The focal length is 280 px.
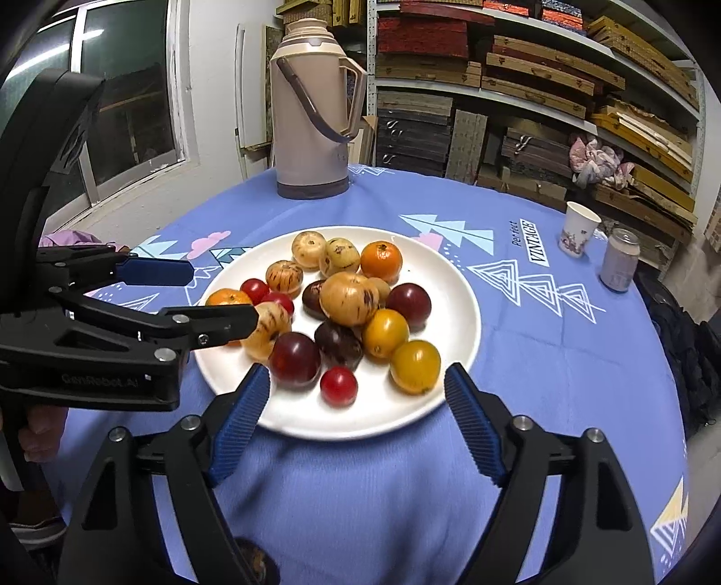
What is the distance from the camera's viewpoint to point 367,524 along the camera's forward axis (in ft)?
0.43

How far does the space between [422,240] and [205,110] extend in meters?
1.42

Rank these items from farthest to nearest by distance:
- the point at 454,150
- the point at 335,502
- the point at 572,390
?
the point at 454,150, the point at 572,390, the point at 335,502

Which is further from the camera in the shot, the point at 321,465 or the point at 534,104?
the point at 534,104

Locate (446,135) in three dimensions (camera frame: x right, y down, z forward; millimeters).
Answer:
(454, -814, 1174)

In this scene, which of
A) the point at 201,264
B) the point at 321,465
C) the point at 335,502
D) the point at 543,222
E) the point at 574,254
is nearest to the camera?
the point at 335,502

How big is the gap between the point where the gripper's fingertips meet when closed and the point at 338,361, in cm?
7.1

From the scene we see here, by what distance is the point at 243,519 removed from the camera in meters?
0.13

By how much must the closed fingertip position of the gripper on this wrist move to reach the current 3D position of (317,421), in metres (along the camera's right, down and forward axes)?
(-0.028, 0.051, 0.048)

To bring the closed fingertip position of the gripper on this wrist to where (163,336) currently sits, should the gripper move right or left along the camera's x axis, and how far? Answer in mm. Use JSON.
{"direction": "left", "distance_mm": 68}

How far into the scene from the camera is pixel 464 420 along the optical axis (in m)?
0.09

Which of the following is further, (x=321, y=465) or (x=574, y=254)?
(x=574, y=254)

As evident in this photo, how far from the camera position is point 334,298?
0.20 metres

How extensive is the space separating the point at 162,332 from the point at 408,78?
1487 millimetres

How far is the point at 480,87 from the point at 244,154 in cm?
134.5

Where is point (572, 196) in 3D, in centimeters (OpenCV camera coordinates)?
(108.0, -49.8, 99.7)

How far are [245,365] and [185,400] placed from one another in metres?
0.07

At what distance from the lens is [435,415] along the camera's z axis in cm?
19.2

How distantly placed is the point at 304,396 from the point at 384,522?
11.0 cm

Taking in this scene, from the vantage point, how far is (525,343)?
243mm

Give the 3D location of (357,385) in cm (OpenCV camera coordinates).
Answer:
(0.1, 6.3, 18.8)

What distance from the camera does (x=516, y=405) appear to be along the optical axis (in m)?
0.19

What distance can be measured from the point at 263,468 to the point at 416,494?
0.10m

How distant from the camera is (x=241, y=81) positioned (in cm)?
111.4

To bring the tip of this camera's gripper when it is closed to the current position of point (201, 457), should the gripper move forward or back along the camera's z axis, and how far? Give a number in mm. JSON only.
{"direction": "back", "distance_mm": 68}

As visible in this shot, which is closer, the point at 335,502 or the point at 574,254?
the point at 335,502

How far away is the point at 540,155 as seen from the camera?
3.216ft
